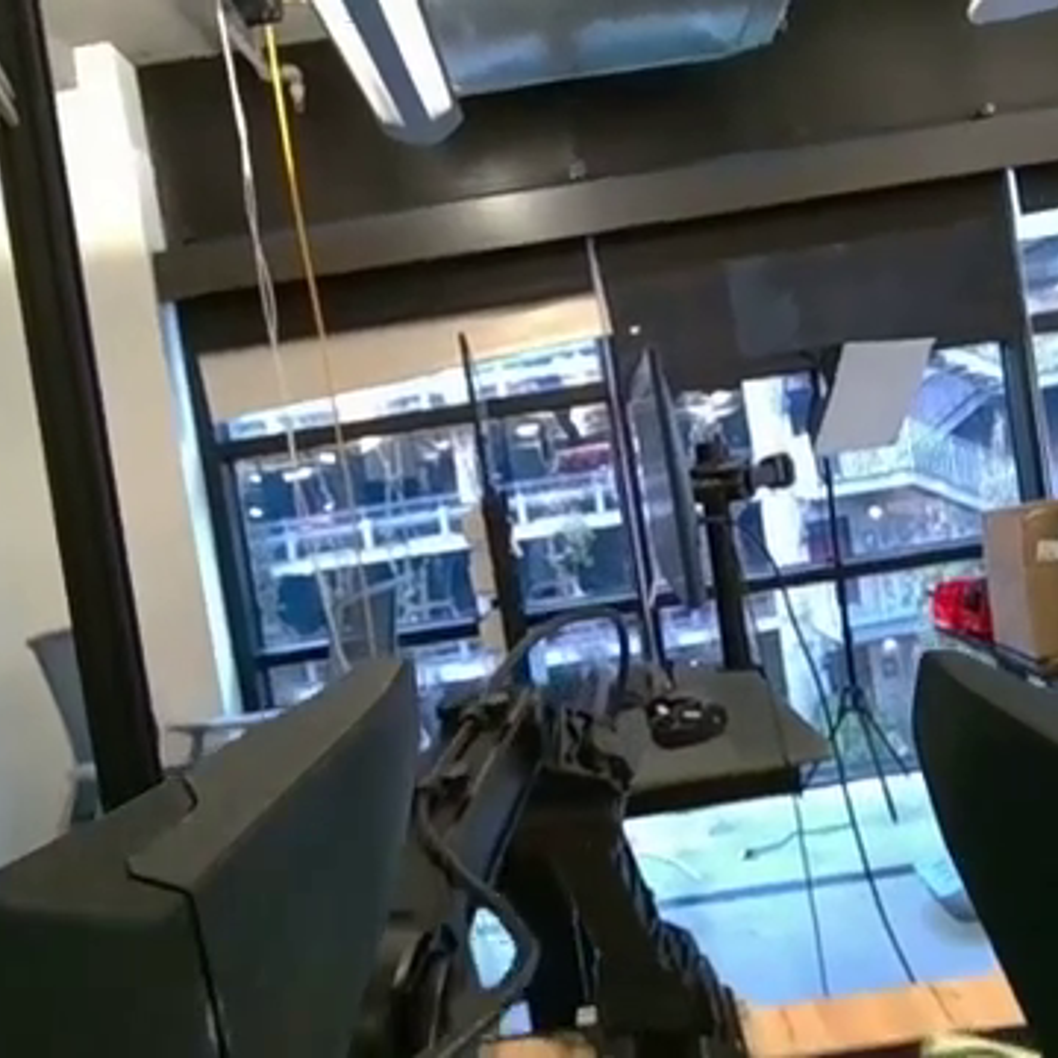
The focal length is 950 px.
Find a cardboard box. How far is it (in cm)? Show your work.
Location: (1041, 574)
Opposite edges: (1033, 504), (1056, 673)
Size in the image = √((1056 − 1033)² + (673 − 504)²) = 171 px
True size ≈ 41.3 cm
Distance = focal length × true size ÷ size in the image = 950 × 41.3 ÷ 171 = 229.4 cm
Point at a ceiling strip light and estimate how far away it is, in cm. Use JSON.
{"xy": [389, 60], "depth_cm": 218.3}
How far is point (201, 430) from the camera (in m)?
3.703
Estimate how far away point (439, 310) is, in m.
3.630
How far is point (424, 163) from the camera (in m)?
3.507
